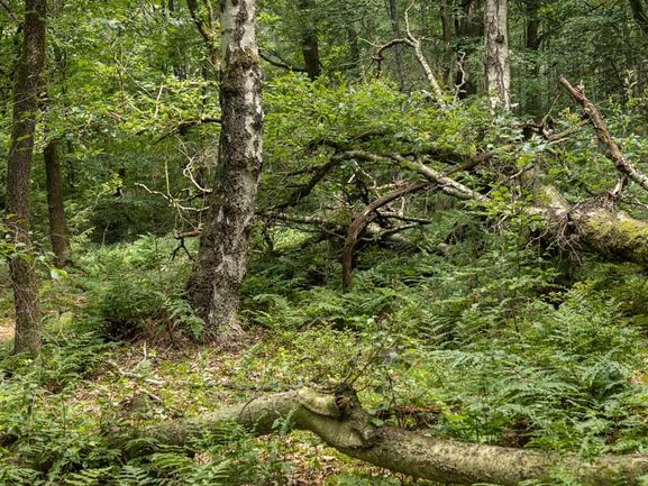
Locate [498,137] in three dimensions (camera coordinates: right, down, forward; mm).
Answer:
(2572, -1559, 9414)

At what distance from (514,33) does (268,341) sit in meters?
31.2

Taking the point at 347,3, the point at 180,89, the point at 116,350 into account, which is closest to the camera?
the point at 116,350

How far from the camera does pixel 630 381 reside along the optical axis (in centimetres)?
528

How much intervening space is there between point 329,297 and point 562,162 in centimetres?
369

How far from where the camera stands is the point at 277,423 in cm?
453

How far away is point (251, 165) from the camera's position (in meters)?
9.06

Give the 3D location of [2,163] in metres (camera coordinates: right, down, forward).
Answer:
(-7.33, -1.82, 14.93)

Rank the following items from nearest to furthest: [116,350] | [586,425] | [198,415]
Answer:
[586,425]
[198,415]
[116,350]

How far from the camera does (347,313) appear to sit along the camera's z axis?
878 cm

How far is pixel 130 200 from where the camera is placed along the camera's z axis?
20.6m

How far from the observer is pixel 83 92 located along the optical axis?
11.6 m

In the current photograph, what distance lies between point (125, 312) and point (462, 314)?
511 cm

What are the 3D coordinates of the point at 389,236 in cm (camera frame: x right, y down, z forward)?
(115, -12, 1129)

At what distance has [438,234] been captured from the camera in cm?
1031

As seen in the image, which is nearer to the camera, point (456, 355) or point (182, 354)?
point (456, 355)

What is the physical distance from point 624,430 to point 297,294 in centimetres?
672

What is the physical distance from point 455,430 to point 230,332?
16.3ft

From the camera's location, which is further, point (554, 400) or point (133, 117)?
point (133, 117)

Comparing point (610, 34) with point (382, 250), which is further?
point (610, 34)

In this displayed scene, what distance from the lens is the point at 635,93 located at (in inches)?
903

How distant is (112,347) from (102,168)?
42.2 feet

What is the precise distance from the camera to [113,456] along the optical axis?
508cm
